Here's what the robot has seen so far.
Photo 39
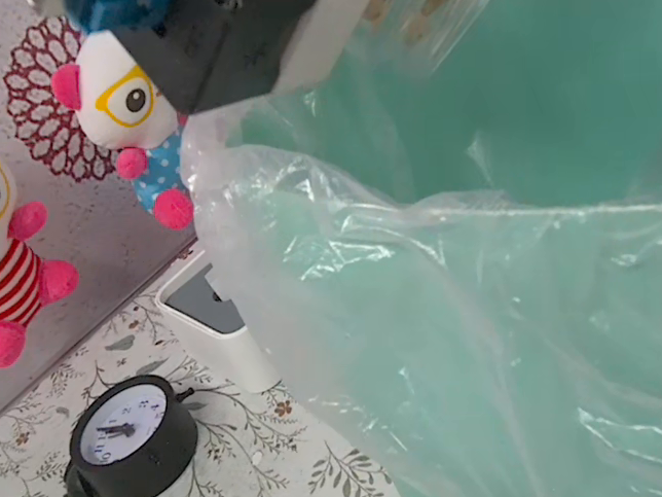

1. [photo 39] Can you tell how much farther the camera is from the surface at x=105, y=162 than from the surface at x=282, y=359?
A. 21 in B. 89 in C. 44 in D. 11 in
A. 21 in
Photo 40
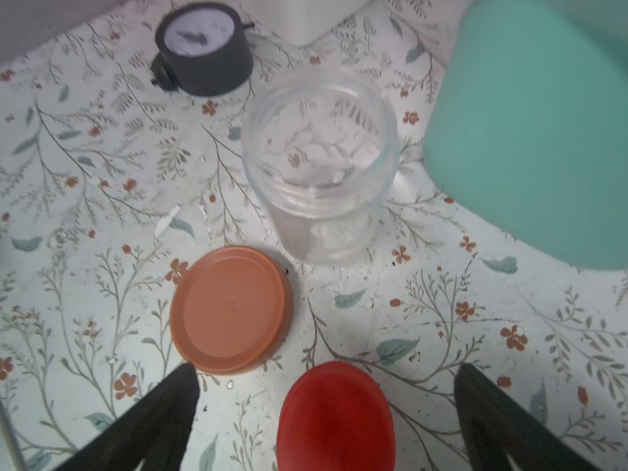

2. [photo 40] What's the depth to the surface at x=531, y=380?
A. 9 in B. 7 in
B. 7 in
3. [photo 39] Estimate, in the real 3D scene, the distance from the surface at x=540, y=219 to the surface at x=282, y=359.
4 in.
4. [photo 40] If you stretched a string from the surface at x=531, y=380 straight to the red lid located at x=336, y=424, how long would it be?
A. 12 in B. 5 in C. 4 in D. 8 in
B. 5 in
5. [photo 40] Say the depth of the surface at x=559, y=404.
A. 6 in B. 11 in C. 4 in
A. 6 in
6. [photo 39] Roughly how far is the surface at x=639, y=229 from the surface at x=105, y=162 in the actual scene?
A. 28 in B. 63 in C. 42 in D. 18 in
A. 28 in
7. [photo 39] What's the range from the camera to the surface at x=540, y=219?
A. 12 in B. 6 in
B. 6 in
